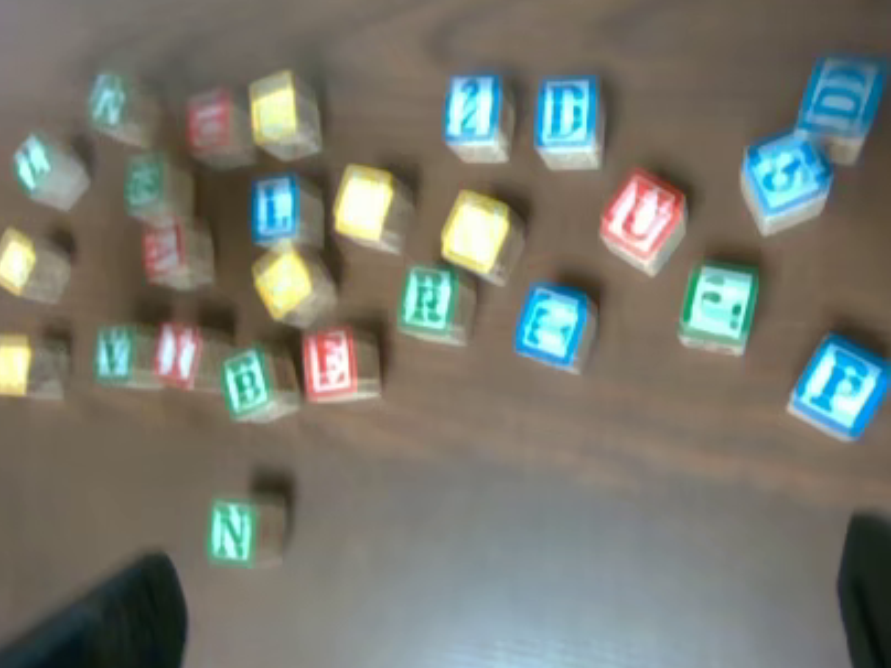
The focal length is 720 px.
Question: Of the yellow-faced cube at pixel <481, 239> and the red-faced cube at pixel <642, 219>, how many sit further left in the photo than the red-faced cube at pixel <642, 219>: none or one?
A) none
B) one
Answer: B)

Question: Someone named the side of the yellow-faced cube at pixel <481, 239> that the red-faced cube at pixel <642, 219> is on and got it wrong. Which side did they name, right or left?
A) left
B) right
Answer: A)

